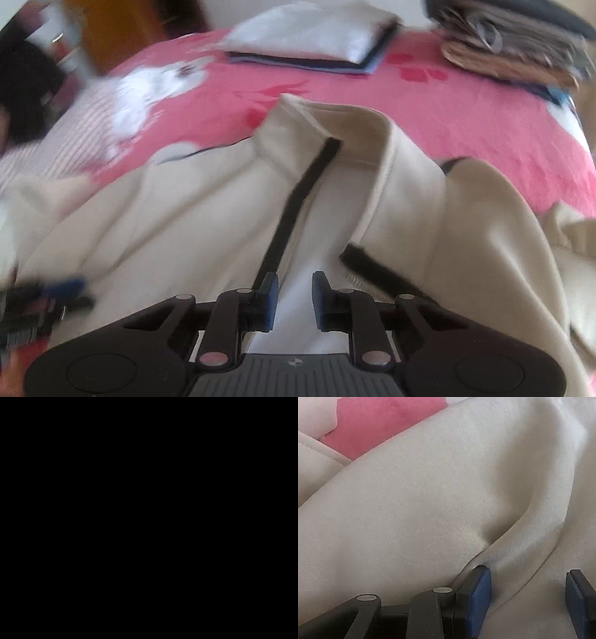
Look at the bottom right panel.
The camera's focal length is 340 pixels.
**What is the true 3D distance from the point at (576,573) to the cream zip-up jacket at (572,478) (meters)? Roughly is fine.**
The distance is about 0.08 m.

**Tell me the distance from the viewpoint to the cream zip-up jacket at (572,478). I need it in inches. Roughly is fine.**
Roughly 8 in.

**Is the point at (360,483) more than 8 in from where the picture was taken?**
no

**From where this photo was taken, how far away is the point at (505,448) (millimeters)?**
It's roughly 196 mm from the lens.

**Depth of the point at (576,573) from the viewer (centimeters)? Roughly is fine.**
13 cm.

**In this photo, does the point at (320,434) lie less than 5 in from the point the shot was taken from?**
no

